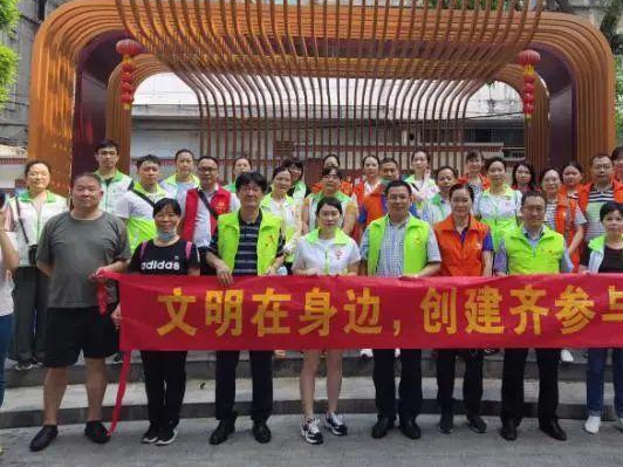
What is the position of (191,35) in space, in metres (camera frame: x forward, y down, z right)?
(6.79, -2.05, -1.23)

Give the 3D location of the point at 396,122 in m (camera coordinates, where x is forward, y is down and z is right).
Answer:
(9.42, -1.63, 1.25)

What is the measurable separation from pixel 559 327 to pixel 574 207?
4.96 feet

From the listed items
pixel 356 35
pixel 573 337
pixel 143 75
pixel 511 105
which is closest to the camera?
pixel 573 337

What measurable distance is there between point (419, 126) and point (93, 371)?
611 cm

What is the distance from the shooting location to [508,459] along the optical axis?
12.9 ft

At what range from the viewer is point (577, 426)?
4.49 metres

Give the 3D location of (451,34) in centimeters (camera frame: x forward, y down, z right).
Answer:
(644, -203, 143)

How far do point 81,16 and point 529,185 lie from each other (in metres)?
4.86

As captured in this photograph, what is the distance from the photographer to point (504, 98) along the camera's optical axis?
691 inches

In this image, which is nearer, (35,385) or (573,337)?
(573,337)

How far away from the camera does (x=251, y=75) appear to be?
7.97 meters

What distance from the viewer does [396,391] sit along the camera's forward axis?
477 cm

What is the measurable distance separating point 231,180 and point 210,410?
419 cm

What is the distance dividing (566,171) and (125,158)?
501 cm

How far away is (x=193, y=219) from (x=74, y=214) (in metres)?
1.11

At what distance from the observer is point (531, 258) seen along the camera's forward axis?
4.34 metres

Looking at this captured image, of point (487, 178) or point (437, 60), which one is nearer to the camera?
point (487, 178)

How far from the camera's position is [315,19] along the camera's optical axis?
6.60 meters

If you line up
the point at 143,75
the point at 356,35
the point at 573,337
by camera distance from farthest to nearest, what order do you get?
1. the point at 143,75
2. the point at 356,35
3. the point at 573,337

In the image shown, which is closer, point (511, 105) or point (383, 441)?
point (383, 441)

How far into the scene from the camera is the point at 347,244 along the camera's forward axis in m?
4.41

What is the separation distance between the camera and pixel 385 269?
174 inches
